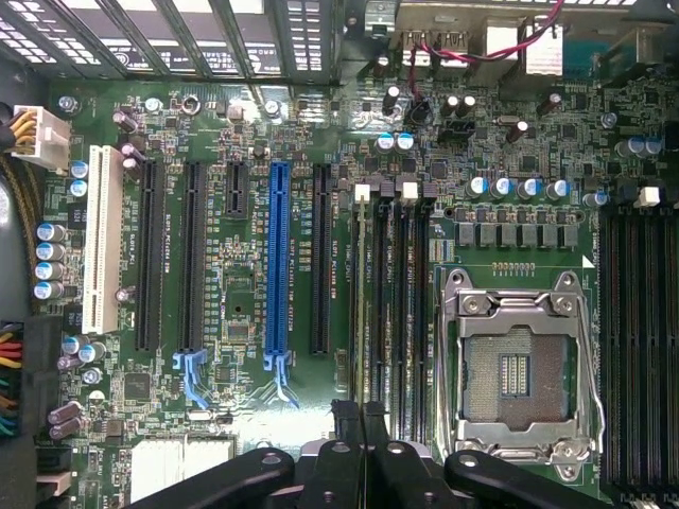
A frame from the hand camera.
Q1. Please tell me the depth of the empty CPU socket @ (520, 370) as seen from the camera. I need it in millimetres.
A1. 203 millimetres.

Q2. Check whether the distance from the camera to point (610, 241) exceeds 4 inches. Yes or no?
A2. Yes.

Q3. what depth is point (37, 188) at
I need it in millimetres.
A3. 198 millimetres.

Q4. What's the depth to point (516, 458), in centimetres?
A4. 20.0 centimetres.

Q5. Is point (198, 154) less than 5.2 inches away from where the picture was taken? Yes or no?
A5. No.

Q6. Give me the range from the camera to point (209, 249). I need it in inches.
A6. 8.0 inches.

